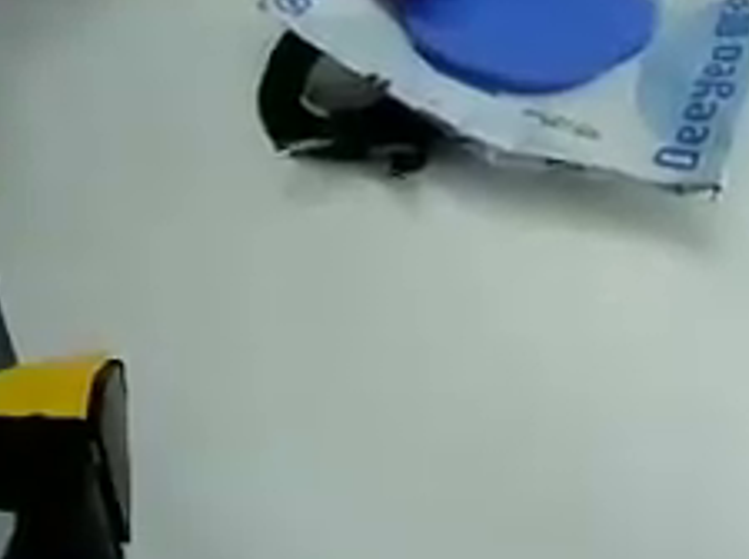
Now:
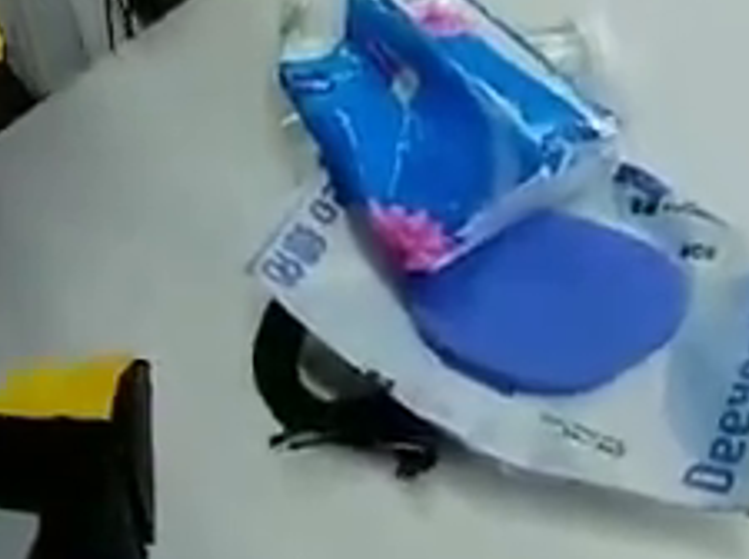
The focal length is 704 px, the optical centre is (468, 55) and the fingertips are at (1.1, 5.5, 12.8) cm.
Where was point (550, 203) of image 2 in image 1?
out of view
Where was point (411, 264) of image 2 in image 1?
out of view
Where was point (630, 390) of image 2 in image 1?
[605, 89]
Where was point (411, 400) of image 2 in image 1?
[406, 95]
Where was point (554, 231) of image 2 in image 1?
out of view
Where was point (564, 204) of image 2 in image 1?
out of view
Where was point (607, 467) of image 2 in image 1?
[584, 148]
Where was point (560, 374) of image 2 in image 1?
[543, 75]
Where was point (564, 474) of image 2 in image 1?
[544, 154]
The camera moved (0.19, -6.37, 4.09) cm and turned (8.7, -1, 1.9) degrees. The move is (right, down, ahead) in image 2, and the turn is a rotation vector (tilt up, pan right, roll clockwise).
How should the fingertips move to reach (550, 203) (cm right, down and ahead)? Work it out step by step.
Same point in image 1: out of view, so can't triangulate
Depth: about 27.2 cm
Right of the camera = (x - centre x) * depth / focal length = (550 - 468) * 27.2 / 704 = 3.2 cm
Down from the camera = (y - centre y) * depth / focal length = (203 - 55) * 27.2 / 704 = 5.7 cm
From the fingertips = (right, down, depth) - fingertips = (3.2, 5.7, 27.2) - (1.1, 5.5, 12.8) = (2.1, 0.2, 14.4) cm
Would closing now pinch that exact spot? no
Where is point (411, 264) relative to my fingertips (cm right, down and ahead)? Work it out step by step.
Same point in image 1: out of view, so can't triangulate
Depth: about 25.0 cm
Right of the camera: about -2.1 cm
Down from the camera: about 7.7 cm
From the fingertips = (right, down, depth) - fingertips = (-2.1, 7.7, 25.0) - (1.1, 5.5, 12.8) = (-3.2, 2.2, 12.2) cm
Would closing now pinch that exact spot? no
